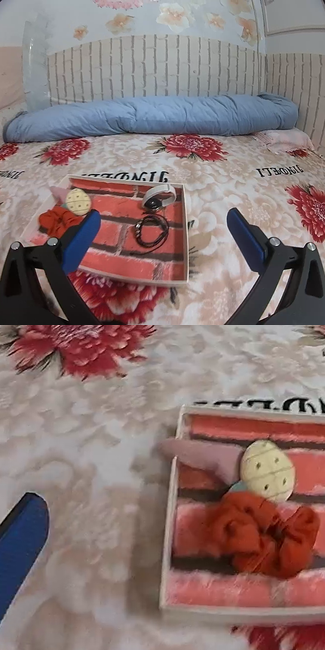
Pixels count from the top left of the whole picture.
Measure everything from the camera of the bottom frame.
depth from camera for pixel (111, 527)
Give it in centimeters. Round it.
34 cm.
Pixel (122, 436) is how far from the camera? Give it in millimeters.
419 mm.
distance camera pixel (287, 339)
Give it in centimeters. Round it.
58 cm.
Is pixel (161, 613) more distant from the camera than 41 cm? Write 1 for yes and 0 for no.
0
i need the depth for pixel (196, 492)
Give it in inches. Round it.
14 in.
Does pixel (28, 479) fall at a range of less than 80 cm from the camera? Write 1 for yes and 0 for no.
1
